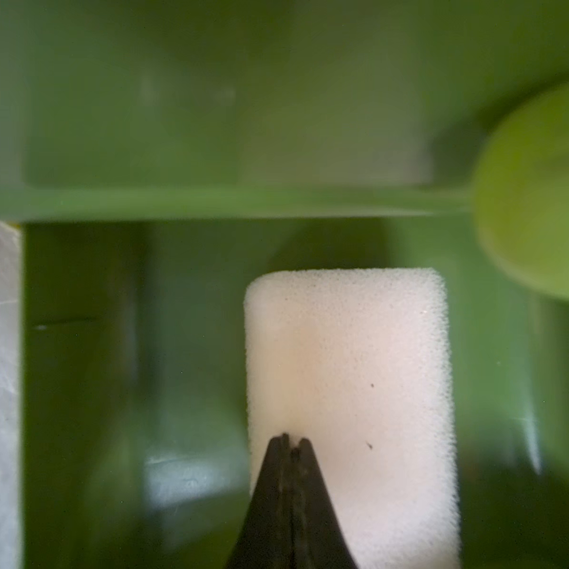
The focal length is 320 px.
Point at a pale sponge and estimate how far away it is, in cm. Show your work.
Position in the image: (349, 384)
Edges: (249, 424), (452, 416)
Span in the image = √((452 − 249)² + (424 − 416)²) = 203 px
Real span ≈ 6.9 cm
Distance = focal length × real span / span in the image = 320 × 6.9 / 203 = 10.9 cm
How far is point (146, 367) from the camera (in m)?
0.127
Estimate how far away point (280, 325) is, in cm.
9.9
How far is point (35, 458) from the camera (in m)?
0.082
